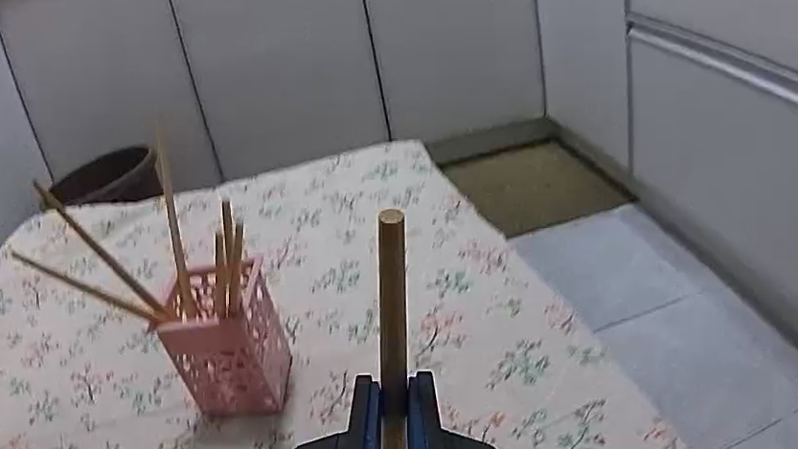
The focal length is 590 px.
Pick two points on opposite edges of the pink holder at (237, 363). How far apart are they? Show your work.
Actual span ≈ 12.2 cm
Opposite edges: (197, 267), (250, 414)
Apparent span = √((250 - 197)² + (414 - 267)²) = 156 px
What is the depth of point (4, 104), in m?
1.009
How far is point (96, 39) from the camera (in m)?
1.080
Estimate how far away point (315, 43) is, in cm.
120.9
